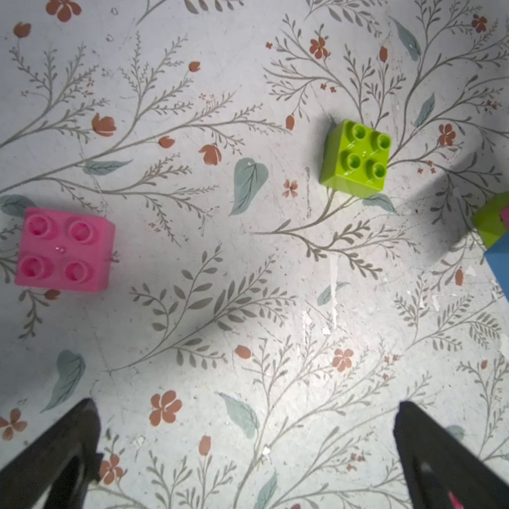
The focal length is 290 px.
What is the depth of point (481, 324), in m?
0.202
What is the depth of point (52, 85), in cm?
14.3
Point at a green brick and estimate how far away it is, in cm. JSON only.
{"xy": [356, 158], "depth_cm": 15.7}
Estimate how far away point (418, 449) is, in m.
0.082
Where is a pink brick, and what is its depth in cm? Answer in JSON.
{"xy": [64, 249], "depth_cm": 12.3}
